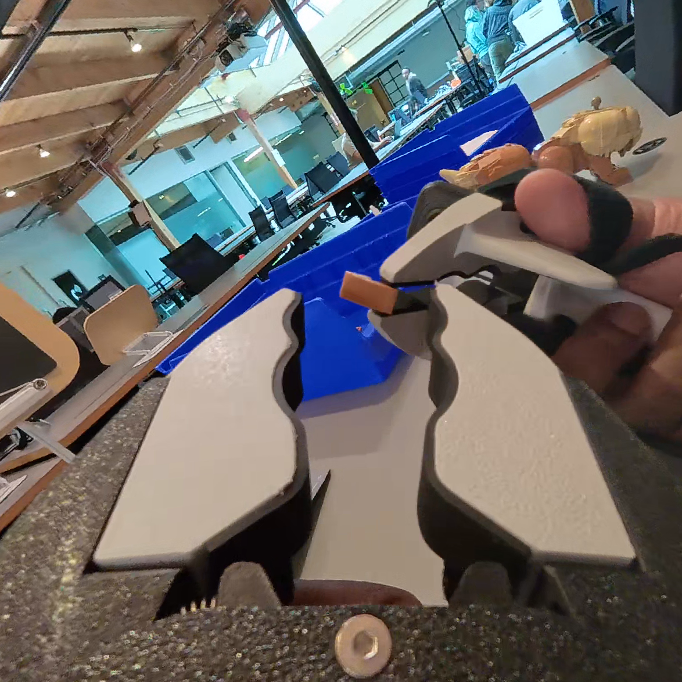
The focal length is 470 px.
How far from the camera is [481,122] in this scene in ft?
3.129

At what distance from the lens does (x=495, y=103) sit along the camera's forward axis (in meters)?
0.919

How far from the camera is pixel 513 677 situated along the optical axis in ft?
0.156

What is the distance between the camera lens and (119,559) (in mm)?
65

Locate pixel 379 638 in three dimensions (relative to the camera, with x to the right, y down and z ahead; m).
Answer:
(0.005, 0.032, 0.052)

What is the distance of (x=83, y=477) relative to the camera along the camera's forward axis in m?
0.077

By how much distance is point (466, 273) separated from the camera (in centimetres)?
16.2

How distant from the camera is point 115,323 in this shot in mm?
2045

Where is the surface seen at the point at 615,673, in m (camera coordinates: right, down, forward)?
(0.028, 0.034, 0.047)

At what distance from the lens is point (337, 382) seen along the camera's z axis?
1.488 ft

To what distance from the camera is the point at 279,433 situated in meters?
0.082

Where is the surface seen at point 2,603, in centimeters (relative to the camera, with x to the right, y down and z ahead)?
(-4.1, 3.2, 6.1)
